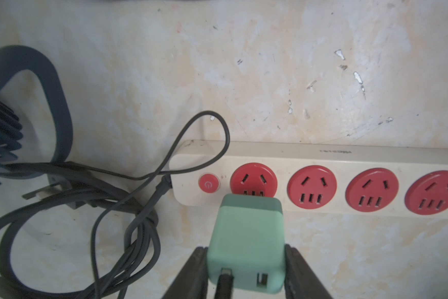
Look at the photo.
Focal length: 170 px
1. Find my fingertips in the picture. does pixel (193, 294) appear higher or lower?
Lower.
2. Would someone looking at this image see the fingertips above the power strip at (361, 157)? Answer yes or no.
No.
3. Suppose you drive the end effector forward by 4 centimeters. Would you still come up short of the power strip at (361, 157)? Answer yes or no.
Yes.
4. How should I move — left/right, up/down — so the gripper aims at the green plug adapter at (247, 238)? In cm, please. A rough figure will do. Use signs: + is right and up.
(+0, +1)
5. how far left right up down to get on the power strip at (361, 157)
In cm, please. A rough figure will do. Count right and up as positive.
(+9, +3)
